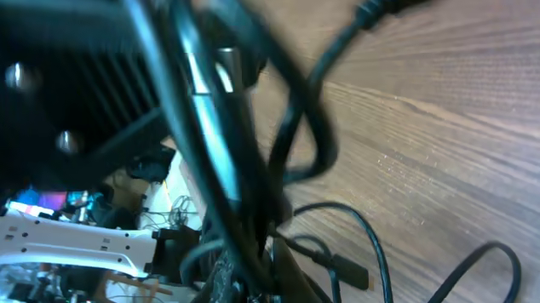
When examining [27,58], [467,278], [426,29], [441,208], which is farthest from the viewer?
[426,29]

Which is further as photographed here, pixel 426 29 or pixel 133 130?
pixel 426 29

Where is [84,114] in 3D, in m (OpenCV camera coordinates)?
(-0.056, -0.011, 0.082)

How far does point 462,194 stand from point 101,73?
1.080ft

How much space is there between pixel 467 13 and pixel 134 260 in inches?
22.05

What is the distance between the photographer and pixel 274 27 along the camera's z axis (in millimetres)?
786

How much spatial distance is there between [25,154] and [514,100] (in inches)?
15.07

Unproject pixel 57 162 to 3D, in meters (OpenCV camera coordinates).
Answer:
(-0.066, 0.003, 0.084)

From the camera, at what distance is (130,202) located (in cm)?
328.9

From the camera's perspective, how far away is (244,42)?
2.76 inches

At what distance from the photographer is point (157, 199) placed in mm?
3200

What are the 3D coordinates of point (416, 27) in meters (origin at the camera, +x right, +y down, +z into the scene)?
(0.217, -0.183, 0.407)

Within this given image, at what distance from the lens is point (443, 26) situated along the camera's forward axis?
374 mm

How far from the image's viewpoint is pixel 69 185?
8.8cm

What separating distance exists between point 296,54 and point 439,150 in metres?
0.412

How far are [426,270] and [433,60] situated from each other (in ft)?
0.865

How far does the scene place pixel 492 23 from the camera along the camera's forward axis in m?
0.327

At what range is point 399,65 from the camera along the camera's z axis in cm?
40.6

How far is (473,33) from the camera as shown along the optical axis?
340 millimetres

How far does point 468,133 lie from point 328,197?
0.194 metres

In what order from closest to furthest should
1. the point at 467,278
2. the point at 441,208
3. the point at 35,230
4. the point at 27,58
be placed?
the point at 27,58, the point at 467,278, the point at 441,208, the point at 35,230

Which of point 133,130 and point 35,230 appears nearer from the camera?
point 133,130

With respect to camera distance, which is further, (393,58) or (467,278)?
(393,58)
